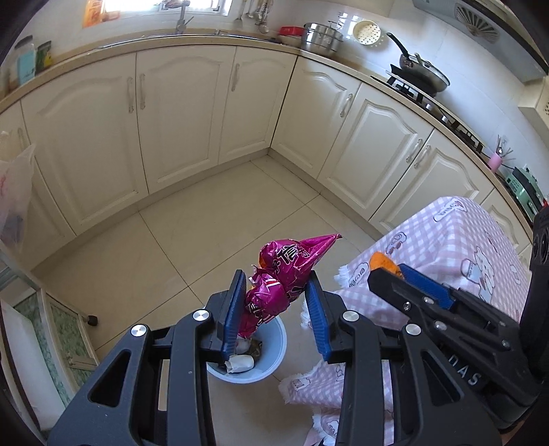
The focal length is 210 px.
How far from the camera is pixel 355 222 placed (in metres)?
1.219

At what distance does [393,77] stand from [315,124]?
21.28 inches

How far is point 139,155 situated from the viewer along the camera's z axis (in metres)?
0.702

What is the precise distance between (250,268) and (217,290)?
0.173m

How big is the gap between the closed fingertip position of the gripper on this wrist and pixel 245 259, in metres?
0.792

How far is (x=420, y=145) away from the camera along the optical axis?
29.32 inches

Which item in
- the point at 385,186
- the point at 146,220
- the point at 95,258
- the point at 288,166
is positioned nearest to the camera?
the point at 95,258

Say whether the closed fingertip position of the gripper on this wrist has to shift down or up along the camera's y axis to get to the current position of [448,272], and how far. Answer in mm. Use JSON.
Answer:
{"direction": "down", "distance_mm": 29}

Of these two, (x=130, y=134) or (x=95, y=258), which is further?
(x=95, y=258)

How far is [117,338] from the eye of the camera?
0.534m

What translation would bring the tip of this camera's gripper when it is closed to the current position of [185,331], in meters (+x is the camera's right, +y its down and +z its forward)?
(-0.032, 0.004, -0.066)

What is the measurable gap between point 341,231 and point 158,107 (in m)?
1.090

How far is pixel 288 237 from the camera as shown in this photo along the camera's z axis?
103.4cm

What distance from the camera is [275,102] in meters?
1.091

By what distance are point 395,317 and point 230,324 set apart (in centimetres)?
27.8

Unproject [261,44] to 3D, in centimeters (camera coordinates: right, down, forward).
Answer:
(-6.0, -80.9, 70.4)

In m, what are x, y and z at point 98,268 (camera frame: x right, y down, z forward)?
(-0.757, 0.194, 0.664)

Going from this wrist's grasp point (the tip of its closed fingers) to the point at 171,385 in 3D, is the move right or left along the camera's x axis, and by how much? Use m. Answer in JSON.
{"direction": "left", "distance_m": 0.029}

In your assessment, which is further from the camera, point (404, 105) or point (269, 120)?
point (269, 120)

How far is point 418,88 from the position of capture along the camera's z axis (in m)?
0.729

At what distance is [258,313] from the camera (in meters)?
0.109

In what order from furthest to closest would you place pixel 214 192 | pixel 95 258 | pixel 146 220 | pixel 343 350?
pixel 214 192 → pixel 146 220 → pixel 95 258 → pixel 343 350

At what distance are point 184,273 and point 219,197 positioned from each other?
0.459 m

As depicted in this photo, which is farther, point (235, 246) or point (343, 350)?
point (235, 246)

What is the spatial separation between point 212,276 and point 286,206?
570 millimetres

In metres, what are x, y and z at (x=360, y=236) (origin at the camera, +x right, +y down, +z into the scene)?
(0.503, 0.077, 1.170)

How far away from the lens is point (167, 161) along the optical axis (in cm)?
84.3
